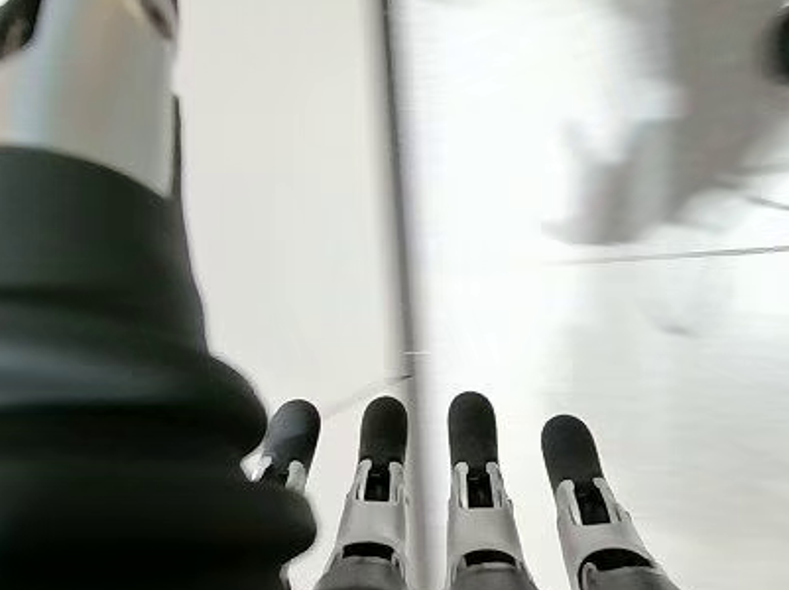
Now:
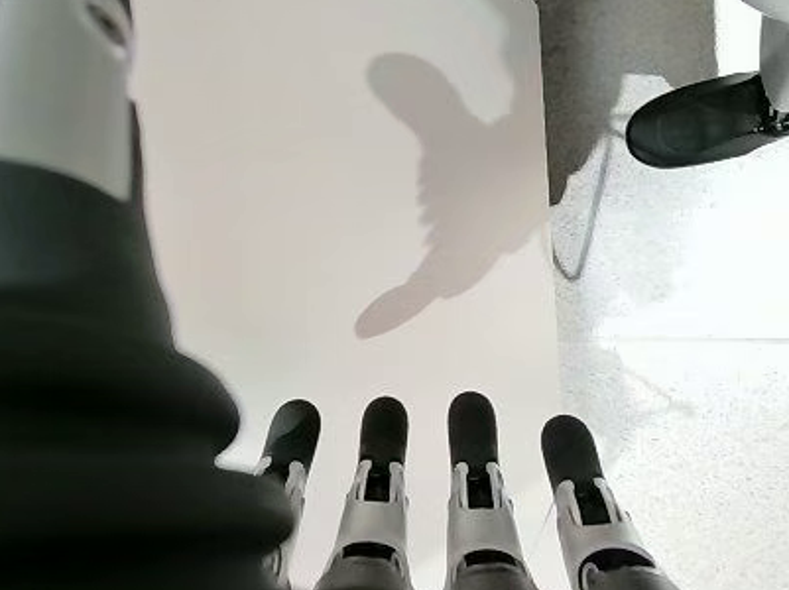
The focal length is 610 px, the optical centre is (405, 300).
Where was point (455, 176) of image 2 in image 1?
[232, 66]
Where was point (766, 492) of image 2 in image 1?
[598, 395]
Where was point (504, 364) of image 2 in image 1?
[309, 245]
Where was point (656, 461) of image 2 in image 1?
[510, 372]
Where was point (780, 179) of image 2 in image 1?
[600, 108]
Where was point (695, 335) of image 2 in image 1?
[540, 255]
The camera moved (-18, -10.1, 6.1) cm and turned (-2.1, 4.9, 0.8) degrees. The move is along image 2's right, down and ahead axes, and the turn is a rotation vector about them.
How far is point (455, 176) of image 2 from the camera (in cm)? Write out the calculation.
Match in image 1: (232, 66)
Lens distortion: small
Without the rotation = (232, 66) rotated by (2.1, -4.9, -0.8) degrees = (167, 36)
Shift in x = 167 - 455 = -288 px
Pixels from centre = 167 - 405 = -238 px
Depth = (focal length · move right - pixels from centre · move ahead) / shift = (610 · (-18) - (-238) · 6.1) / (-288) = (-10980 - (-1451.8)) / (-288) = -9528.2 / (-288) = 33.1 cm
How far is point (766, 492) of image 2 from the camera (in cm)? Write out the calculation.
Match in image 1: (598, 395)
Lens distortion: too large to triangulate
Depth ≈ 55.1 cm
